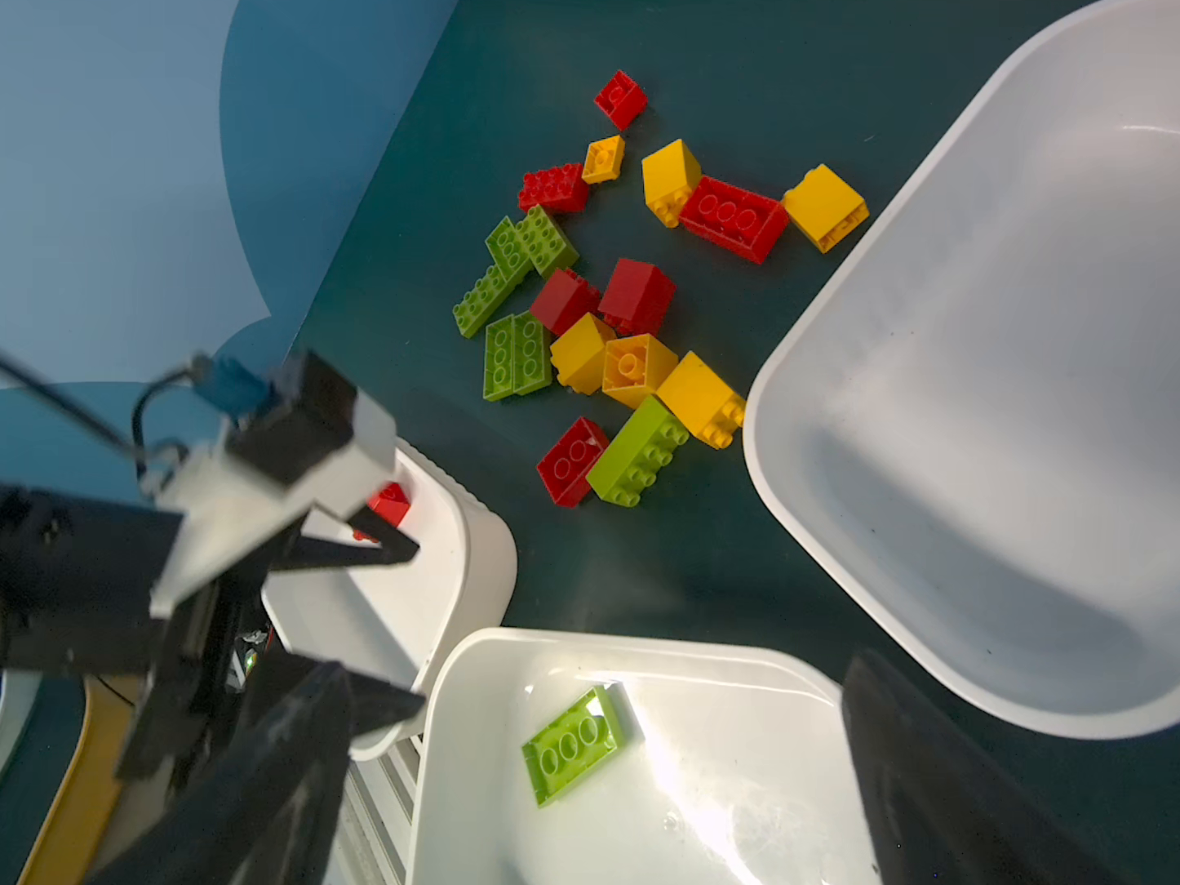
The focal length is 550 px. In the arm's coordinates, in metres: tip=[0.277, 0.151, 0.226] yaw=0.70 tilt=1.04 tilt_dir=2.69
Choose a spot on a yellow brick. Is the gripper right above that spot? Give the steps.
Yellow brick: pixel (822, 206)
Where the gripper would land: (814, 664)
Offset right in the image ≈ 0.034 m
Offset up in the image ≈ 0.221 m
Image right, in the arm's axes = (cos(yaw), sin(yaw)) = (cos(0.70), sin(0.70)) = (0.765, 0.644)
Image up, in the arm's axes = (-sin(yaw), cos(yaw)) = (-0.644, 0.765)
Move = offset right · image right + offset up · image up = 0.034 · (0.765, 0.644) + 0.221 · (-0.644, 0.765) = (-0.116, 0.191) m
Goal = tip + move = (0.277, 0.151) + (-0.116, 0.191) = (0.161, 0.342) m
Length of the move = √((-0.116)² + 0.191²) = 0.223 m
Lined up (within 0.02 m)? 0.223 ≥ 0.02, so no
